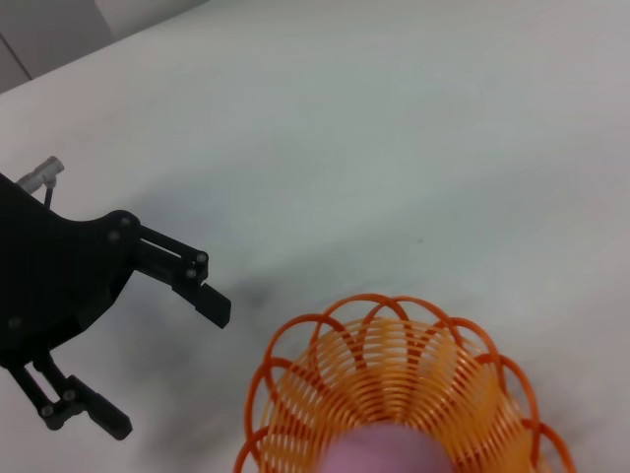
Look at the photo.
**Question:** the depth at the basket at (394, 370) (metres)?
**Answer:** ~0.282 m

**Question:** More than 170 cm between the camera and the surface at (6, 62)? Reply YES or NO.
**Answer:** NO

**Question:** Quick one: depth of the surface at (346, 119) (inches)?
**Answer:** ~17.7 in

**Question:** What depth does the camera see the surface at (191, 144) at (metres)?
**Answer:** ~0.477 m

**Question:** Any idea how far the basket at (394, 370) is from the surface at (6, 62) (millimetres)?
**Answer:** ~639 mm

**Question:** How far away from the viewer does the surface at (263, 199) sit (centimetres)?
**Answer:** ~41.1 cm

